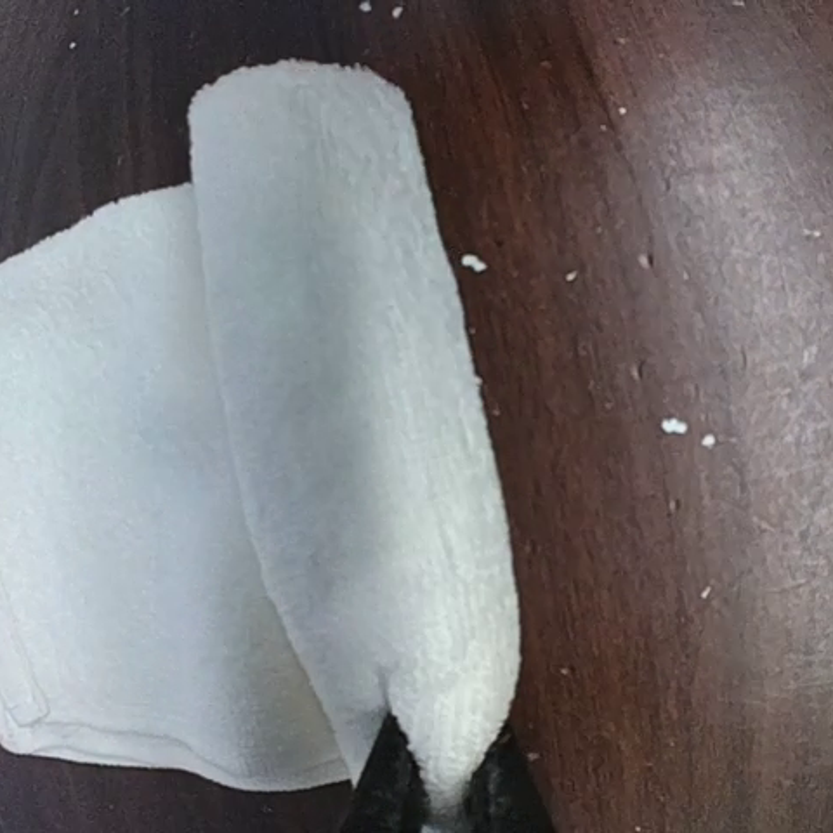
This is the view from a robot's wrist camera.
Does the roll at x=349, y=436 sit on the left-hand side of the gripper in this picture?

yes

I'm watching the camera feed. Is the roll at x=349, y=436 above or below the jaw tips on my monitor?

In the photo, the roll at x=349, y=436 is above the jaw tips.

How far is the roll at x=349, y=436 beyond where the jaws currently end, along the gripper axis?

In the pointing direction, the distance still to close between the jaws and the roll at x=349, y=436 is 0.8cm.

